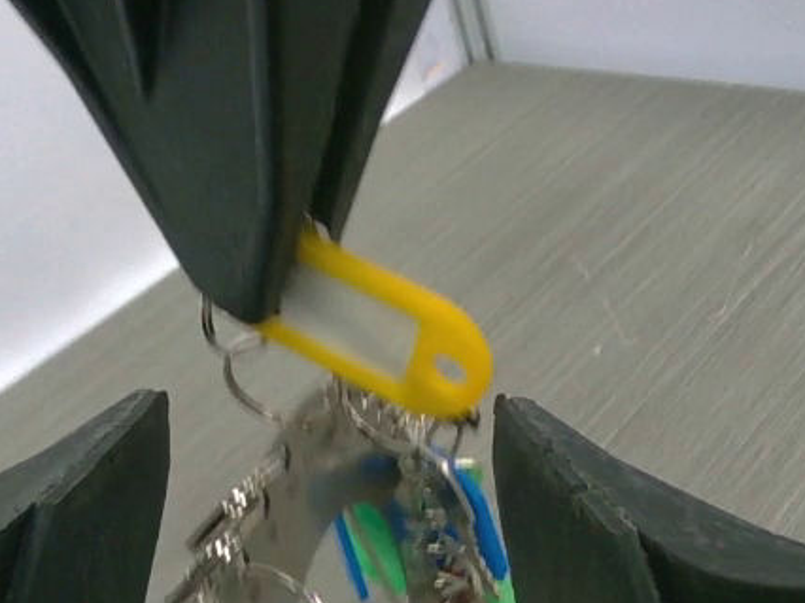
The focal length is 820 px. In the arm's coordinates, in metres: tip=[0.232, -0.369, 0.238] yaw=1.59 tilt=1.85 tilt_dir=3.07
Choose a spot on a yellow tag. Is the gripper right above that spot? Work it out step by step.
Yellow tag: at (359, 318)
Spot straight below the gripper: below the image
Error right in the image ≈ 0.016 m
Error up in the image ≈ -0.020 m (measured in the arm's xy plane; from this camera angle, the point appears above the landing spot)
Image right, in the arm's axes = (cos(yaw), sin(yaw)) = (cos(1.59), sin(1.59)) = (-0.019, 1.000)
Image up, in the arm's axes = (-sin(yaw), cos(yaw)) = (-1.000, -0.019)
Move = error right * image right + error up * image up = 0.016 * (-0.019, 1.000) + (-0.020) * (-1.000, -0.019) = (0.020, 0.016) m
Target = tip + move = (0.232, -0.369) + (0.020, 0.016) = (0.252, -0.353) m
Distance to move = sqrt(0.020^2 + 0.016^2) = 0.026 m
Lined up (within 0.02 m)? 0.026 >= 0.02, so no
